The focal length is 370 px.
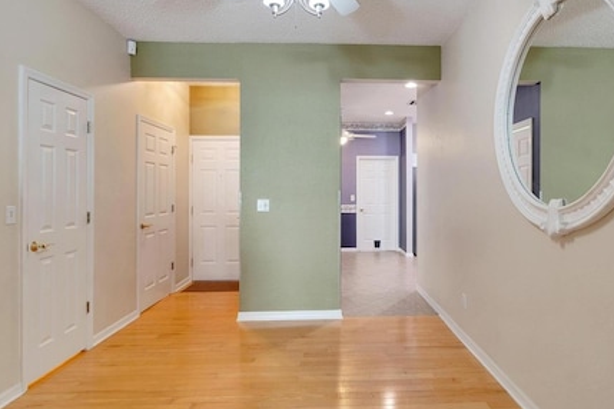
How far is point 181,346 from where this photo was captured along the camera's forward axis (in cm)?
323

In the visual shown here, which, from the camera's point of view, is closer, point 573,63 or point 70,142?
point 573,63

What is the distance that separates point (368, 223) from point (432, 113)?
447 cm

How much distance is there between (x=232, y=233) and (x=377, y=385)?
348 centimetres

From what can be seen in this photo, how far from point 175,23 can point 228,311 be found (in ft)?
9.32

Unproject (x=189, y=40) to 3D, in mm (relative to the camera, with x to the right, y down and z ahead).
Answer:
(-1119, -1617, 3746)

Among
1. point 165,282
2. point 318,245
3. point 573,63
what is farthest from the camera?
point 165,282

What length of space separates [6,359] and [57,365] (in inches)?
20.0

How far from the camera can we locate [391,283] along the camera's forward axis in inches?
199

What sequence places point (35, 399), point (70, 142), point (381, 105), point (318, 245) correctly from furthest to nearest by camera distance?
point (381, 105) → point (318, 245) → point (70, 142) → point (35, 399)

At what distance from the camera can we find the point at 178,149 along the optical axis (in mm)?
5008

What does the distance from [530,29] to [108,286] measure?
377cm

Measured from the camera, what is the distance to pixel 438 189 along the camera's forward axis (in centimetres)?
367

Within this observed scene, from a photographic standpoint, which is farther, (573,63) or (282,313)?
(282,313)

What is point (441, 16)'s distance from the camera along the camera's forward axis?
9.64 feet

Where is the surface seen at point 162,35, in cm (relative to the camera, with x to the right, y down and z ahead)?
(-133, -161, 362)

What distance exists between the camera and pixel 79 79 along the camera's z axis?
309cm

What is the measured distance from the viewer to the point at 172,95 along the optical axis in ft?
15.7

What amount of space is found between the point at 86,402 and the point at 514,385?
260 centimetres

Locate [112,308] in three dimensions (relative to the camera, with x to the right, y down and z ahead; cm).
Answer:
(-170, 92, 360)

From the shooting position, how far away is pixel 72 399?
2.51 metres

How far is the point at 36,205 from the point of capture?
8.83 ft

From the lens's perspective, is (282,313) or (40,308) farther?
(282,313)
